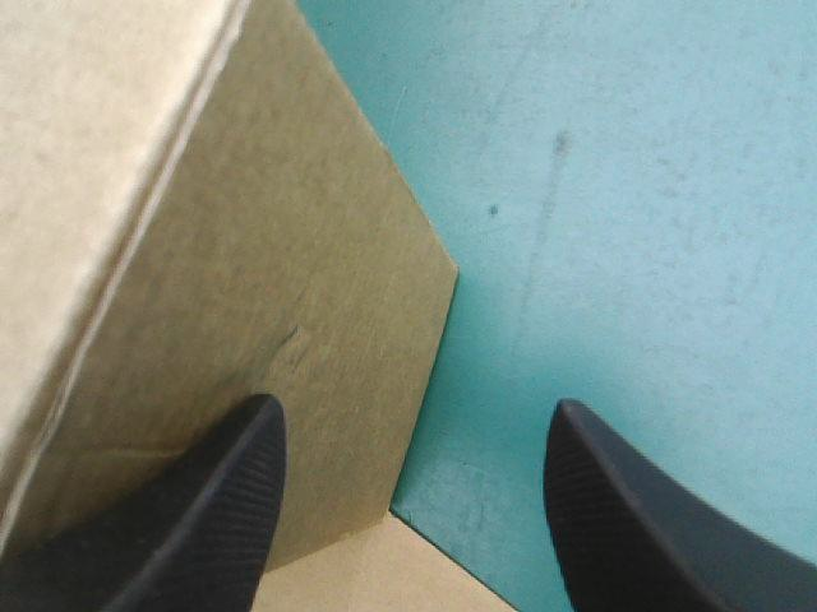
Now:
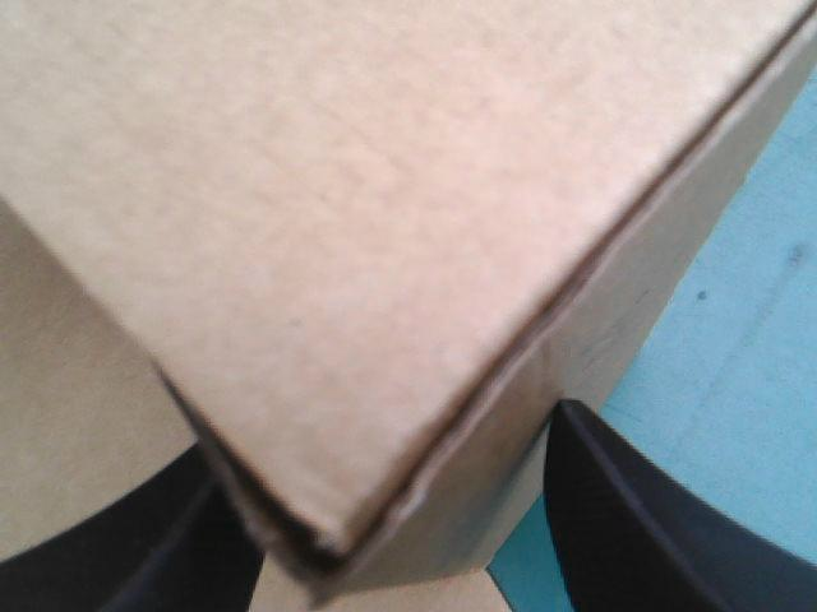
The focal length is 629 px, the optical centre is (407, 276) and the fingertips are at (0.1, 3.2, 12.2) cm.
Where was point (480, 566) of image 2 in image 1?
[384, 513]
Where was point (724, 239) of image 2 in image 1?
[496, 152]
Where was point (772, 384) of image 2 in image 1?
[574, 266]
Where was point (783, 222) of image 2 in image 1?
[540, 118]
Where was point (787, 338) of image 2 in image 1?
[574, 221]
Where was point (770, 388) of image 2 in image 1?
[573, 270]
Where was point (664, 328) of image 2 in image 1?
[473, 251]
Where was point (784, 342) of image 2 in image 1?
[573, 225]
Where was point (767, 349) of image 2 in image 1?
[562, 237]
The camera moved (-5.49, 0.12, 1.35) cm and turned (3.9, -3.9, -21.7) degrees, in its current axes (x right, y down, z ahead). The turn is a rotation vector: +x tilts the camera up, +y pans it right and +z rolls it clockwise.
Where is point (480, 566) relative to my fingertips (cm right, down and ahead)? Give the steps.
In image 1: (384, 513)
Lens distortion: small
Without the rotation = (384, 513) rotated by (-3.9, 3.9, 21.7) degrees = (330, 543)
Parallax in x = 330 - 480 = -150 px
Pixels from centre = 330 - 407 = -77 px
Depth = (focal length * move right - pixels from centre * move ahead) / parallax = (629 * (-5.49) - (-77) * 1.35) / (-150) = (-3453.21 - (-103.95)) / (-150) = -3349.26 / (-150) = 22.3 cm
Right of the camera = (x - centre x) * depth / focal length = (480 - 407) * 22.3 / 629 = 2.6 cm
Down from the camera = (y - centre y) * depth / focal length = (566 - 276) * 22.3 / 629 = 10.3 cm
From the fingertips = (right, down, depth) - fingertips = (2.6, 10.3, 22.3) - (0.1, 3.2, 12.2) = (2.5, 7.1, 10.1) cm
Would the fingertips close on that exact spot? no
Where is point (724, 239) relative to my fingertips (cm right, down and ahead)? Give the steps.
In image 1: (496, 152)
Lens distortion: small
Without the rotation = (496, 152) rotated by (-3.9, 3.9, 21.7) degrees = (570, 243)
Parallax in x = 570 - 724 = -154 px
Pixels from centre = 570 - 407 = 163 px
Depth = (focal length * move right - pixels from centre * move ahead) / parallax = (629 * (-5.49) - 163 * 1.35) / (-154) = (-3453.21 - 220.05) / (-154) = -3673.26 / (-154) = 23.9 cm
Right of the camera = (x - centre x) * depth / focal length = (724 - 407) * 23.9 / 629 = 12.0 cm
Down from the camera = (y - centre y) * depth / focal length = (239 - 276) * 23.9 / 629 = -1.4 cm
From the fingertips = (right, down, depth) - fingertips = (12.0, -1.4, 23.9) - (0.1, 3.2, 12.2) = (11.9, -4.6, 11.7) cm
Would the fingertips close on that exact spot? no
